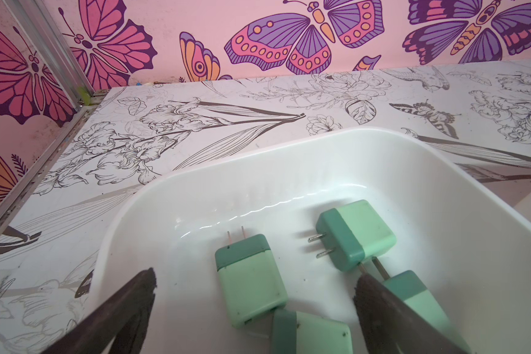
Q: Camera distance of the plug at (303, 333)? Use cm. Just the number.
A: 12.1
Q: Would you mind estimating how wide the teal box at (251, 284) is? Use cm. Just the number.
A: 4.0
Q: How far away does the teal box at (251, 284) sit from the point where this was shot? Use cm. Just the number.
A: 14.0
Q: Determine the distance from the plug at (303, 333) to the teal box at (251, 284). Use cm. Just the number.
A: 4.0
